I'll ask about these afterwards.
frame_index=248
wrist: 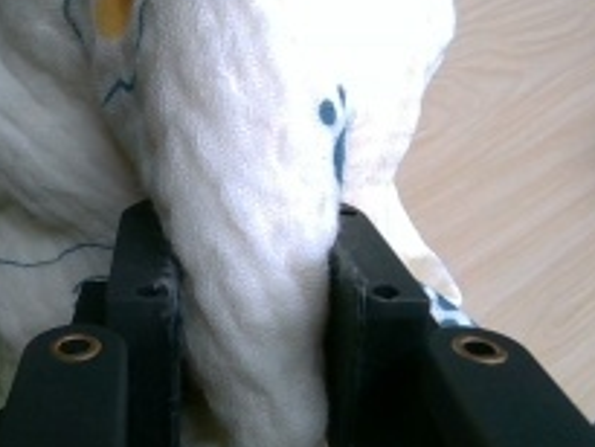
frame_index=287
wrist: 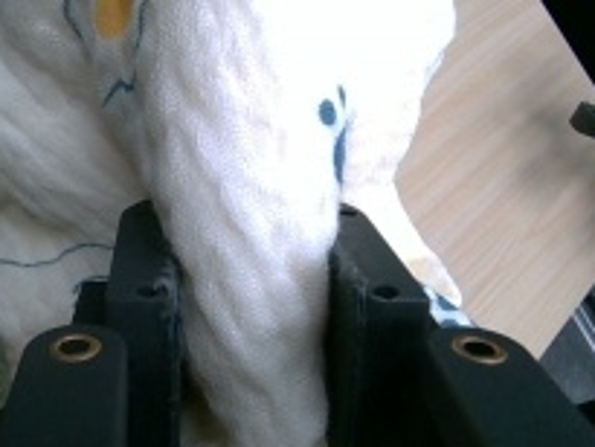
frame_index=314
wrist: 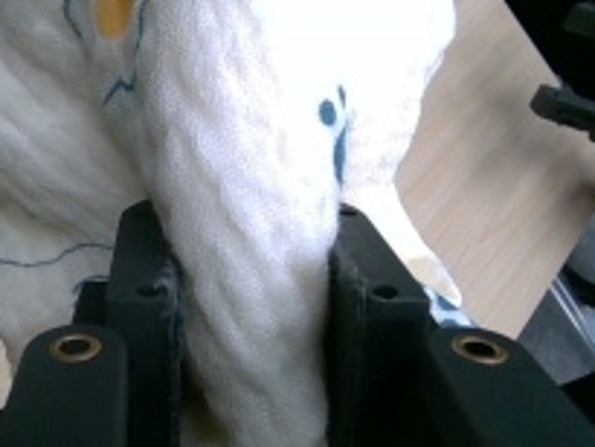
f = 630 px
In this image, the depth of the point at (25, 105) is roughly 101 mm.
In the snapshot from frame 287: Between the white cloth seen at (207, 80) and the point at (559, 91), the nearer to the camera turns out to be the white cloth seen at (207, 80).
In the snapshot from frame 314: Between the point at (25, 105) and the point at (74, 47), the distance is 14 mm.
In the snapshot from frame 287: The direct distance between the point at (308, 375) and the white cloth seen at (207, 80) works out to 42 mm.
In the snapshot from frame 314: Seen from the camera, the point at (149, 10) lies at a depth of 80 mm.
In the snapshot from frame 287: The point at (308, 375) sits 89 mm from the camera.
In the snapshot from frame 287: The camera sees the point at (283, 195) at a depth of 82 mm.
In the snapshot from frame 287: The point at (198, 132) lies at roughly 78 mm from the camera.
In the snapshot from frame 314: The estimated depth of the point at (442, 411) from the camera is 71 mm.
